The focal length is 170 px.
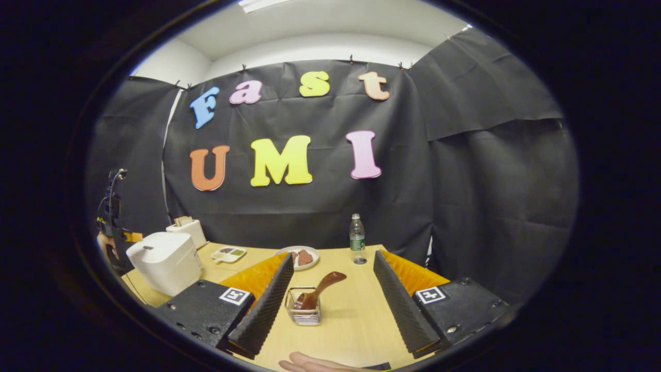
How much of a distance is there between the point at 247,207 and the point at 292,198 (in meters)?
0.28

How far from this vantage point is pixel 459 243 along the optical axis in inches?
25.05

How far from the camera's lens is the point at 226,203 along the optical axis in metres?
0.84

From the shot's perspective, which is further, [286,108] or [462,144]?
[286,108]

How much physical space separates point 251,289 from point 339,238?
0.86 meters

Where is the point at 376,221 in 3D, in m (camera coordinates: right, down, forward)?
(0.252, 0.200, 0.896)

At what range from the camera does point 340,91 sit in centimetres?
88.2

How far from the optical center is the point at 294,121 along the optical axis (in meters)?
0.88

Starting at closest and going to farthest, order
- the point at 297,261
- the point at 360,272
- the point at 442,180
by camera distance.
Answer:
the point at 360,272, the point at 297,261, the point at 442,180

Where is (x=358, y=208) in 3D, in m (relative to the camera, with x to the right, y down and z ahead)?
(0.146, 0.117, 0.891)

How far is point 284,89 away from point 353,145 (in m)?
0.64

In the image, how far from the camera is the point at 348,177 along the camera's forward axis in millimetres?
885

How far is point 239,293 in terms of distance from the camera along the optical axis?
2.52 inches

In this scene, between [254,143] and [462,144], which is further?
[254,143]

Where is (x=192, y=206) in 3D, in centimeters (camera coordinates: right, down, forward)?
(-91.7, 12.6, 79.9)

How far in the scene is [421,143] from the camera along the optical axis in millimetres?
864

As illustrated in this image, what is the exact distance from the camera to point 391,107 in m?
0.85

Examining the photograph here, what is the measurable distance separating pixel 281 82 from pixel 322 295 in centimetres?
131.1

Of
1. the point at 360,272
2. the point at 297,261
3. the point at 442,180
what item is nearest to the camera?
the point at 360,272

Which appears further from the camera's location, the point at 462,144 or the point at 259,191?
the point at 259,191

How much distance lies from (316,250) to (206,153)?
0.94m

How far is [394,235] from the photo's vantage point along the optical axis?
0.90 metres

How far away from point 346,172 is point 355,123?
33.9cm
